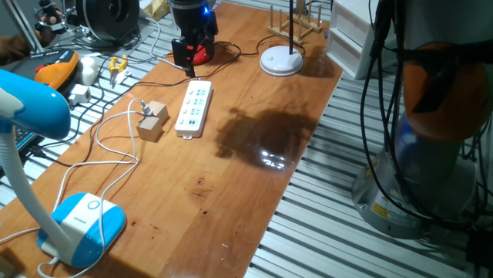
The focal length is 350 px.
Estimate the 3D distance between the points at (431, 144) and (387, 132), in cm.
18.6
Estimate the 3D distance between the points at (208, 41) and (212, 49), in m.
0.02
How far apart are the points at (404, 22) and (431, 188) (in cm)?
32.7
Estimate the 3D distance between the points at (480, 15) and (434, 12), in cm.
5.2
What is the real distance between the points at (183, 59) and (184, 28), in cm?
6.4
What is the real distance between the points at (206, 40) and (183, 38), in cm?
10.9
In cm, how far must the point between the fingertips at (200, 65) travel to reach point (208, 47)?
4.9
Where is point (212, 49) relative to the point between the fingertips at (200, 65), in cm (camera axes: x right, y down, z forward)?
2.8, -3.9, 0.9
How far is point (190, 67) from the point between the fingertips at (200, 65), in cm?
5.6
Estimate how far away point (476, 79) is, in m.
0.47
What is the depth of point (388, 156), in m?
0.69
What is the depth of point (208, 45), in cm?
84.5
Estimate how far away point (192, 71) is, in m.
0.80
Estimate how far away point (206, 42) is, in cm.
84.2
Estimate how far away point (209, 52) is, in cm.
86.1
